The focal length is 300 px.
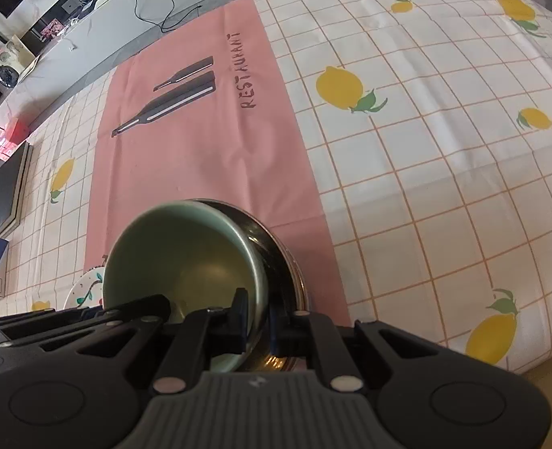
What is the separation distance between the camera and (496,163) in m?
0.220

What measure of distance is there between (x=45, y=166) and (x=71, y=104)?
159 mm

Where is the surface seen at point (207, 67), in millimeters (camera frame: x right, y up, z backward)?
(-95, 223, -378)

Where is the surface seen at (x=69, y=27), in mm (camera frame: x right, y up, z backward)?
(-1211, 1190, -1186)

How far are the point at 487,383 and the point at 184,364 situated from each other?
0.232 feet

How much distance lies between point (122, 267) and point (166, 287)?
0.030 m

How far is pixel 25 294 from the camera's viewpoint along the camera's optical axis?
14.24 inches

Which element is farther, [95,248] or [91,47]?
[91,47]

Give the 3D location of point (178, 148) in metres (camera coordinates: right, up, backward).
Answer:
(-0.115, 0.090, -0.337)

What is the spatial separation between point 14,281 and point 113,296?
1.482ft

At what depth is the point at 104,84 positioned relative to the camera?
474 mm

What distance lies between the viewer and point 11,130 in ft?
4.497

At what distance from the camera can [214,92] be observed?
35.0cm

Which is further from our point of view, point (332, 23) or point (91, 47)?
point (91, 47)

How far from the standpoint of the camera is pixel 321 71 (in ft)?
1.020

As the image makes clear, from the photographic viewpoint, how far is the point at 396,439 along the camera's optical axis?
0.129ft

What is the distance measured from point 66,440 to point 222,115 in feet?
1.126

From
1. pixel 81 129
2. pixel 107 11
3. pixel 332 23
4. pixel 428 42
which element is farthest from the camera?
pixel 107 11

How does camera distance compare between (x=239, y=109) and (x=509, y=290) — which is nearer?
(x=509, y=290)

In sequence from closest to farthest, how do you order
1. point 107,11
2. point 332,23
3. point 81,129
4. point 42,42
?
point 332,23 → point 81,129 → point 107,11 → point 42,42

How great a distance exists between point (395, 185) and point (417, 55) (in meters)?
0.174

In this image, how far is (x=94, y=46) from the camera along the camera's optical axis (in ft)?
4.249

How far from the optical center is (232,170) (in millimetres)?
302
